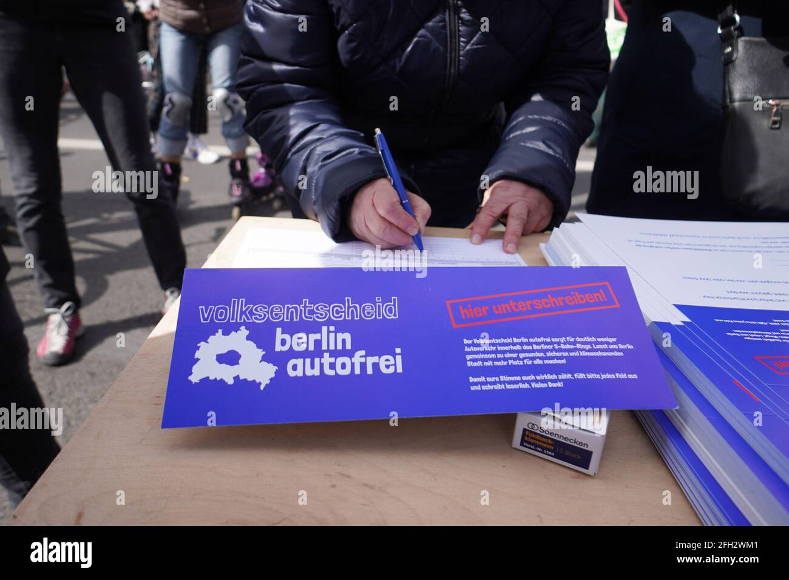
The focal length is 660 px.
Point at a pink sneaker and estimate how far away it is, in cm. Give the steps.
Pixel: (60, 335)
Edge pixels: (50, 365), (71, 302)
Size in the image = sqrt((71 - 50)^2 + (365 - 302)^2) = 66 px
Physical size: about 16.4 cm
Depth = focal length * physical size / size in the image = 660 * 16.4 / 66 = 164.0 cm
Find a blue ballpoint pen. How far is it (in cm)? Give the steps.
Pixel: (396, 179)
Edge pixels: (377, 128), (423, 250)
Size in the image = sqrt((423 - 377)^2 + (250 - 128)^2) = 130 px
Physical size: about 13.7 cm
Depth = focal length * physical size / size in the image = 660 * 13.7 / 130 = 69.6 cm
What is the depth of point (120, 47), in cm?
145.4
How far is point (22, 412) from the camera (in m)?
0.985
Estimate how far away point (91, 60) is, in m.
1.418
